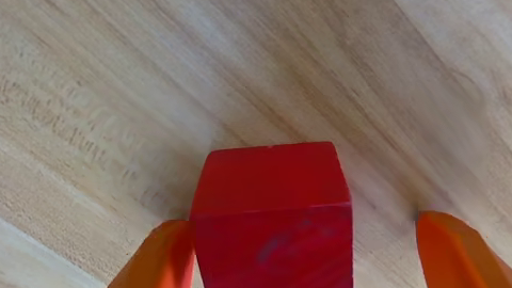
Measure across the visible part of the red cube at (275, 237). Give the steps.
True span ≈ 3.9 cm
Opposite edges: (194, 243), (352, 232)
Span in pixels = √((352 − 194)² + (243 − 232)²) = 158 px
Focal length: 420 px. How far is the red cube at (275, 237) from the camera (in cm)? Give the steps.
Depth = focal length × true span ÷ span in pixels = 420 × 3.9 ÷ 158 = 10.4 cm
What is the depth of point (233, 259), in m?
0.11
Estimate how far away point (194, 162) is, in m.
0.14
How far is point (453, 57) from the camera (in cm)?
12.2
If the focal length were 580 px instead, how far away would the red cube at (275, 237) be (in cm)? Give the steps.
Depth = focal length × true span ÷ span in pixels = 580 × 3.9 ÷ 158 = 14.3 cm
